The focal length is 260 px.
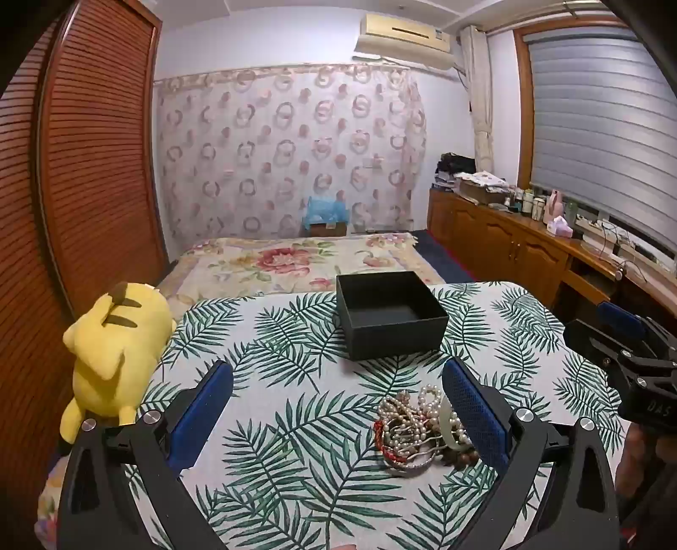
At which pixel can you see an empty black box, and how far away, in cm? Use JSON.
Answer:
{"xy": [391, 315], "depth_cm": 40.2}

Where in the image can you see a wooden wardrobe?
(84,169)

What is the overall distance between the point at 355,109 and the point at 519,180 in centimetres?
145.3

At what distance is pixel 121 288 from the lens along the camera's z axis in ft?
1.673

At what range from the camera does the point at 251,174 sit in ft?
6.251

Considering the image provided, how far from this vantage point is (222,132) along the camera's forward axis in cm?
167.5

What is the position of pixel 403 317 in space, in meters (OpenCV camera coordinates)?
(0.104, 0.046, 0.399)

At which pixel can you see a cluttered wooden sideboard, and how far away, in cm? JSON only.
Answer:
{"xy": [507, 237], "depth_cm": 137.6}

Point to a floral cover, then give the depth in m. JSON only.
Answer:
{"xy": [296, 258], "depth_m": 1.304}

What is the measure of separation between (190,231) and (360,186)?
1549mm

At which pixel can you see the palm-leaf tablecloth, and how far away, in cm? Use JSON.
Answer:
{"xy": [296, 423], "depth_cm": 24.1}

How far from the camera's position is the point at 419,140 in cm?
196.8

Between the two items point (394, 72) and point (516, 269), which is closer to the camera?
point (516, 269)

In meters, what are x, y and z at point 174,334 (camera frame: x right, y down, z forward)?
(-0.259, 0.073, 0.349)

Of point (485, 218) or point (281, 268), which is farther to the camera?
point (485, 218)

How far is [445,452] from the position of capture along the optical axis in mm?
204

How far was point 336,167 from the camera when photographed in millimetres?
2028

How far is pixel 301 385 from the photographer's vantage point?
28.7 cm

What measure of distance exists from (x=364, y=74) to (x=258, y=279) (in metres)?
1.922

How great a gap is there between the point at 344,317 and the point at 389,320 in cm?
9.3

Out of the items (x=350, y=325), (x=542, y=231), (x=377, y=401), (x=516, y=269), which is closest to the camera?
(x=377, y=401)

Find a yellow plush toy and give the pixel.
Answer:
(112, 359)

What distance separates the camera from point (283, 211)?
211.2cm
